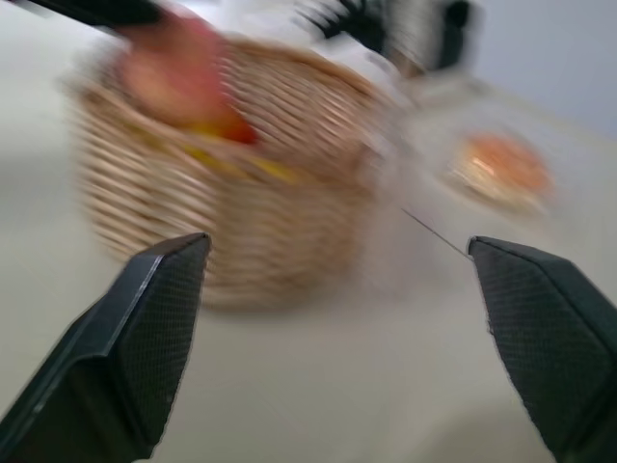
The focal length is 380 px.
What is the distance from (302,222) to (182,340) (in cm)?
11.4

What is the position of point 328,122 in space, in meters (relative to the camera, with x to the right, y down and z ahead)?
(0.019, -0.084, 0.299)

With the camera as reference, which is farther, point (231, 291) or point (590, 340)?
point (231, 291)

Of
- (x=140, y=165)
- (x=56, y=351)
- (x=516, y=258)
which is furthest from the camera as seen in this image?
(x=140, y=165)

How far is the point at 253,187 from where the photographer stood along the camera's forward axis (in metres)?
0.168

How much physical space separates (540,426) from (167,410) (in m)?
0.071

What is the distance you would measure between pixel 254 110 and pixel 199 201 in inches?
6.87

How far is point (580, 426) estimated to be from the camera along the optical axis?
0.204 ft

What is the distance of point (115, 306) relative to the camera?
0.064 meters

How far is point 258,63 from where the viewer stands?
0.986 feet

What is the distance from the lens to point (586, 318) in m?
0.062

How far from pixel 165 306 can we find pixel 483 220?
1.043ft

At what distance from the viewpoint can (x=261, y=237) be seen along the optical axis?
18.7 cm

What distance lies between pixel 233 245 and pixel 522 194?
30.1cm

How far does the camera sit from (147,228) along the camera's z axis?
0.191 m

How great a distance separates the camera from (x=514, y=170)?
1.151 feet

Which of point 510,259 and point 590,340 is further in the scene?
point 510,259

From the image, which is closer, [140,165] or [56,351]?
[56,351]

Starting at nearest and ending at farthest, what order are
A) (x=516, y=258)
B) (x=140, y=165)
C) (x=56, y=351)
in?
(x=56, y=351), (x=516, y=258), (x=140, y=165)

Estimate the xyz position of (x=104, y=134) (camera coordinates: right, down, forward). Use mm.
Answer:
(-95, -46, 180)

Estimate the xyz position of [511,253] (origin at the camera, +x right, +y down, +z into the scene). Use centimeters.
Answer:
(4.5, 0.5, 8.3)

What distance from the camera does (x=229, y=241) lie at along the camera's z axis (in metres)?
0.186
